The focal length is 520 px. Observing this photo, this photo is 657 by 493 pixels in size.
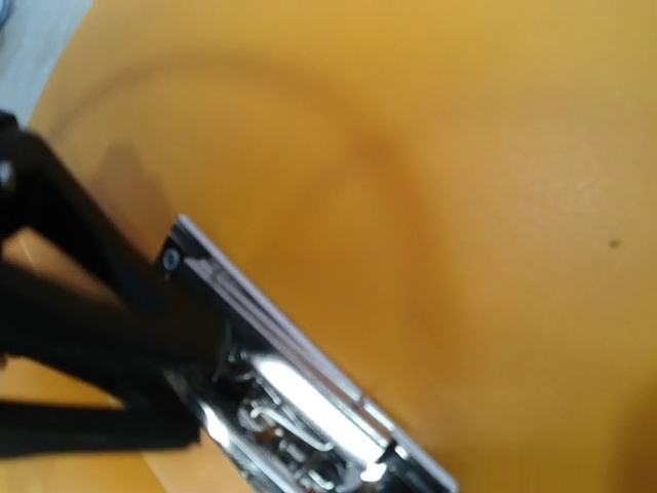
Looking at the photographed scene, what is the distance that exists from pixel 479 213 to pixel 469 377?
3.1cm

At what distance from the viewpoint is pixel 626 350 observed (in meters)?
0.08

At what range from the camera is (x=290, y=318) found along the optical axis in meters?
0.12

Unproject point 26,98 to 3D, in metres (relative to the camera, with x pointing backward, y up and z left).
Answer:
(-0.208, 0.066, 0.131)

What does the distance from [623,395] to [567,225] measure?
3.2 centimetres

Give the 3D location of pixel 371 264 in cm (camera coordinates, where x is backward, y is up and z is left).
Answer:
(-10.8, -0.4, -1.0)

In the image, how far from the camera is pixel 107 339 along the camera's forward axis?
9.5 centimetres

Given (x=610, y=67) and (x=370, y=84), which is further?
(x=370, y=84)

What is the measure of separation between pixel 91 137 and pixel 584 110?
0.480 feet

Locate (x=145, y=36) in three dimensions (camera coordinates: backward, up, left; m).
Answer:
(-0.158, 0.068, 0.058)

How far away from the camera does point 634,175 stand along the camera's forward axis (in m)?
0.08

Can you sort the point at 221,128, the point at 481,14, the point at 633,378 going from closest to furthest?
the point at 633,378 → the point at 481,14 → the point at 221,128

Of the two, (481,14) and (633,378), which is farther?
(481,14)

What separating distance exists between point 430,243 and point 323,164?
0.103ft

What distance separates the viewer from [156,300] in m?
0.11

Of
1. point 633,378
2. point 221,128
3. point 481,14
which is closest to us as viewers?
point 633,378

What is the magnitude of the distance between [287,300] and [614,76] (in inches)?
3.20

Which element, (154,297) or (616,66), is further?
(154,297)

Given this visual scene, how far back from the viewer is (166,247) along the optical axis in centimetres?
12.9

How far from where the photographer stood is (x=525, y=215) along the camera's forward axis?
0.09 m

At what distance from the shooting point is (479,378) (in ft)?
0.30

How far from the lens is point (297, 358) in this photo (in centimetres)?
10.8

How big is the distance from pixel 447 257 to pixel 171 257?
2.66 inches
